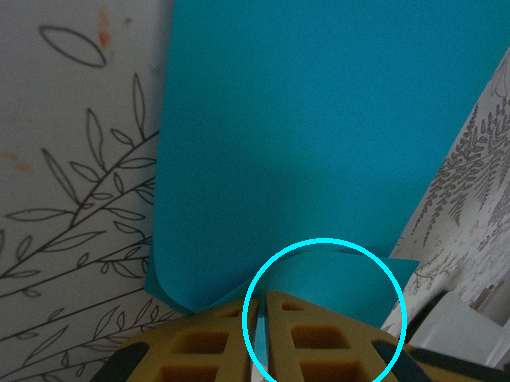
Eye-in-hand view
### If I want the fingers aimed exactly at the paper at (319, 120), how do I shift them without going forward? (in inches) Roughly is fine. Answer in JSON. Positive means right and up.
{"right_in": 1, "up_in": 2}

